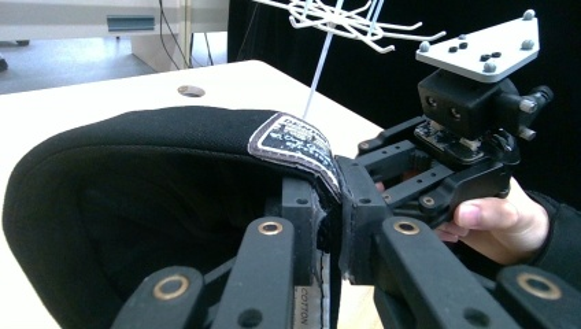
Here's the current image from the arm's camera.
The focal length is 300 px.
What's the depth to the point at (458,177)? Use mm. 171 millimeters from the camera.
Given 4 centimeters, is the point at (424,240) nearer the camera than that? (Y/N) N
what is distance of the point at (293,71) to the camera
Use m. Depth: 1.399 meters.
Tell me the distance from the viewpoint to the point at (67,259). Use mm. Estimated at 118 millimeters.
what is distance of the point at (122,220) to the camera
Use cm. The depth is 14.0 centimeters.
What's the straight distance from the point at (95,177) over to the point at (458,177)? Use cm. Roughly 18.3 centimeters.
